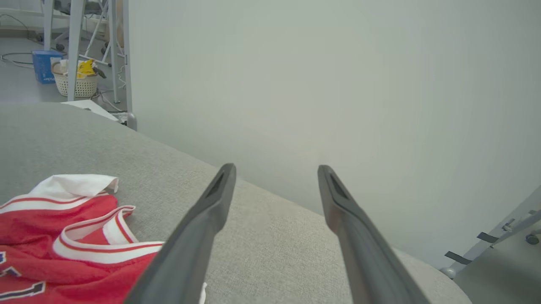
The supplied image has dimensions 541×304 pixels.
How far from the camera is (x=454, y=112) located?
0.421 m

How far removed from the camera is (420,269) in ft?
1.256

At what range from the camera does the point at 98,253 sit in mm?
209

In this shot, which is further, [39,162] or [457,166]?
[457,166]

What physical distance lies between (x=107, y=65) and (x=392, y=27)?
7.961 feet

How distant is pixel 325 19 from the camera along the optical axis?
44.3cm

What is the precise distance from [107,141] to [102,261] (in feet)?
1.007

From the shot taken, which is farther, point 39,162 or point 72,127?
point 72,127

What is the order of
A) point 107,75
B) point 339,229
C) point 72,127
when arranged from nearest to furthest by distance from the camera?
point 339,229 < point 72,127 < point 107,75

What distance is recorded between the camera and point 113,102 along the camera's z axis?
1.373 meters

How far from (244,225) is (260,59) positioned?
40.6 cm

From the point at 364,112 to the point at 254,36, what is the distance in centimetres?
32.9

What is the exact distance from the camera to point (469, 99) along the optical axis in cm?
40.3

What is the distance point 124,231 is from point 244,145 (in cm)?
44.4

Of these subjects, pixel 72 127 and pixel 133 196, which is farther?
pixel 72 127

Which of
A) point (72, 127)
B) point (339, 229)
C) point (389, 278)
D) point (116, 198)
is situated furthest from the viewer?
point (72, 127)

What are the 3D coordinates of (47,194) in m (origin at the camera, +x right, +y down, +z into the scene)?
(-0.280, 0.054, 0.249)

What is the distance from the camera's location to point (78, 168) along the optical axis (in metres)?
0.335

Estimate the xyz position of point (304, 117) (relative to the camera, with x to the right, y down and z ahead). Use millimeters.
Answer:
(92, -89, 546)

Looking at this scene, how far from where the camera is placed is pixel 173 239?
0.212 ft

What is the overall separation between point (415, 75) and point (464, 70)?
0.085m

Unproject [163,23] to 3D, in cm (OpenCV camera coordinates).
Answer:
(-31.1, -37.6, 59.6)

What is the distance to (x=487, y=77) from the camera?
37.8 centimetres
